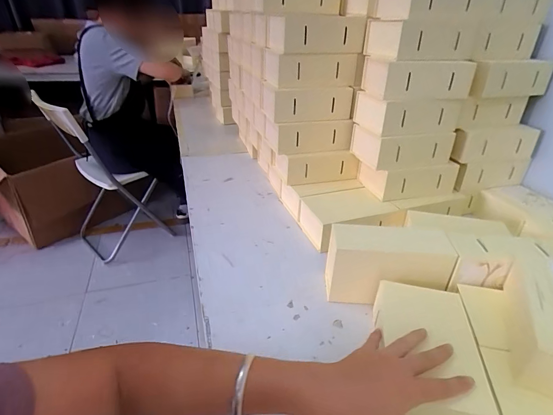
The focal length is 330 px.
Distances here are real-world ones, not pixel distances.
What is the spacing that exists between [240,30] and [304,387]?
88.4 centimetres

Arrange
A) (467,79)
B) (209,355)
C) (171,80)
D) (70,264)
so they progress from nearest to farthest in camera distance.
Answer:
(209,355) < (467,79) < (171,80) < (70,264)

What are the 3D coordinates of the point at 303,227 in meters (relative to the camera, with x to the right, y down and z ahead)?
(0.052, 0.039, 0.654)

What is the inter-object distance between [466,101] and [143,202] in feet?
4.524

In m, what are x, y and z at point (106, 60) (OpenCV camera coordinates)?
(-0.647, -0.560, 1.277)

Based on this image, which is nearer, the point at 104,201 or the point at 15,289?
the point at 15,289

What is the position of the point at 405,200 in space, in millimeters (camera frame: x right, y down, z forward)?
(251, -13, 650)

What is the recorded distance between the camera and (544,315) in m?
0.330

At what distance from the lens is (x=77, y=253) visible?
163.3cm

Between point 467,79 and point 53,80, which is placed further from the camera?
point 53,80

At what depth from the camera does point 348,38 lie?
24.85 inches

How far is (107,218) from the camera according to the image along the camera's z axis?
1959 mm

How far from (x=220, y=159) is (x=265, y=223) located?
35.5 centimetres

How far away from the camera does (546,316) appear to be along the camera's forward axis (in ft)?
1.080

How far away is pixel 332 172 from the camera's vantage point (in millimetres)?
701

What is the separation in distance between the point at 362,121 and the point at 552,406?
0.495 metres

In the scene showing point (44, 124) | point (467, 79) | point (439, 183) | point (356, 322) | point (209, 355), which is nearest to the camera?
point (209, 355)

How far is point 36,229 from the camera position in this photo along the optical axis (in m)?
1.653

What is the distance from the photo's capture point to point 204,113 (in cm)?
135.3

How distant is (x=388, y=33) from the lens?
57.4 centimetres

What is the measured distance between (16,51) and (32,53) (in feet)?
0.323

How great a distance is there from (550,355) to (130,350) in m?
0.381

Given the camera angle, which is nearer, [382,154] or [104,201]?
[382,154]
